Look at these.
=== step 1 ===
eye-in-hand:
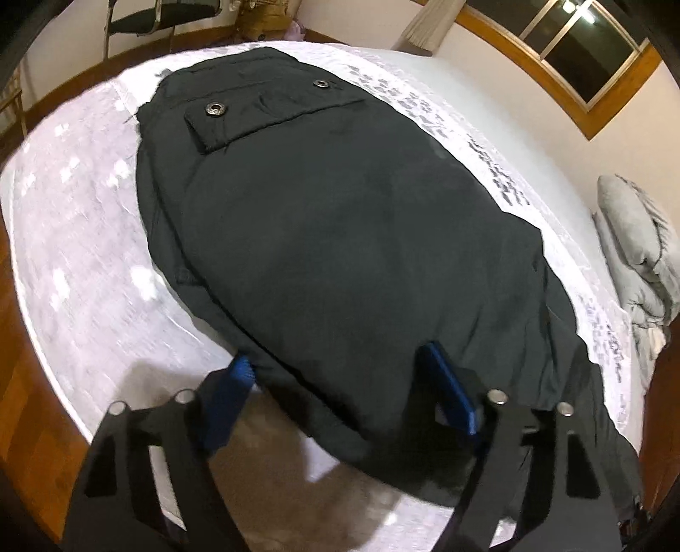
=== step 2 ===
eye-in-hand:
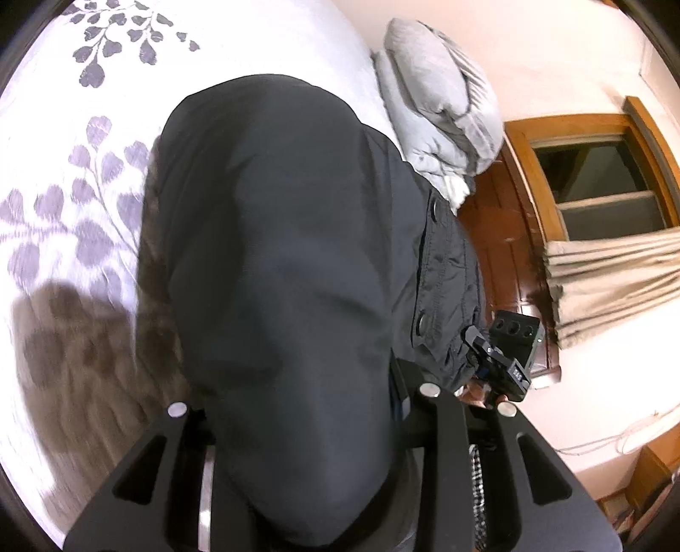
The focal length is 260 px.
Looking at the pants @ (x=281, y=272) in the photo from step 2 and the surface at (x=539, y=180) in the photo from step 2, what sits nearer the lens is the pants @ (x=281, y=272) in the photo from step 2.
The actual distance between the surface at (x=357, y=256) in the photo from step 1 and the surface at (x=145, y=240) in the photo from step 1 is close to 12.6 centimetres.
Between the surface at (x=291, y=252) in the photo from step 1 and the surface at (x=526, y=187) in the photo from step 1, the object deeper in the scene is the surface at (x=526, y=187) in the photo from step 1.
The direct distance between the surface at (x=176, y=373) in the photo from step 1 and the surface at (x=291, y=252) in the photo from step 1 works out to 8.6 centimetres.
